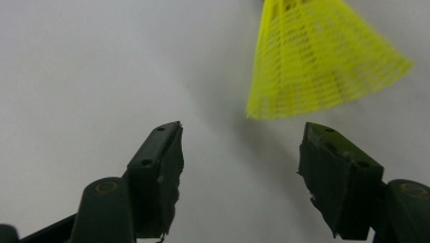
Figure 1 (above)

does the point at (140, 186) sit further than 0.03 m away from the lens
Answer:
yes
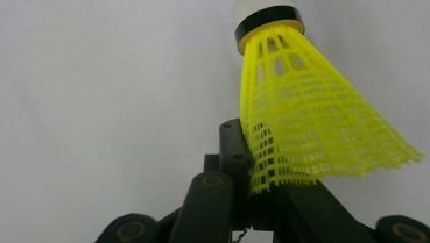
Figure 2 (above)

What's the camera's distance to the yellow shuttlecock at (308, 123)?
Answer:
0.072 m
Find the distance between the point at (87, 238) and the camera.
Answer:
0.169 m
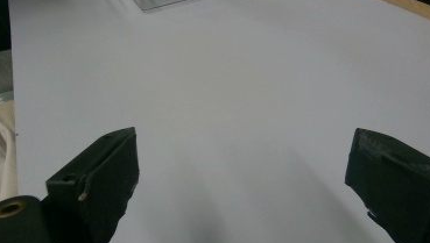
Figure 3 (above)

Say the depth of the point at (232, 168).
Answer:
0.196 m
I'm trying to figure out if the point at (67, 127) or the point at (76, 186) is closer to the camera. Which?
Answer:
the point at (76, 186)
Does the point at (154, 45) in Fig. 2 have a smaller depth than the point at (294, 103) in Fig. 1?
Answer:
no
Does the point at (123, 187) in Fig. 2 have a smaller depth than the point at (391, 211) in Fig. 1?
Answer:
no
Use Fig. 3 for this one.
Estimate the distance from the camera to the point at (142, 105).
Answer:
0.247 m
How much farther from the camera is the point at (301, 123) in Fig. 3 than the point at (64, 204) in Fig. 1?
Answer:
0.064 m
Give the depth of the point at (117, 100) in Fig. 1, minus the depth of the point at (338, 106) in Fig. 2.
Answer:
0.077 m
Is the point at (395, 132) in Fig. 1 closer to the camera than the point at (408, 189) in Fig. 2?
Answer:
yes
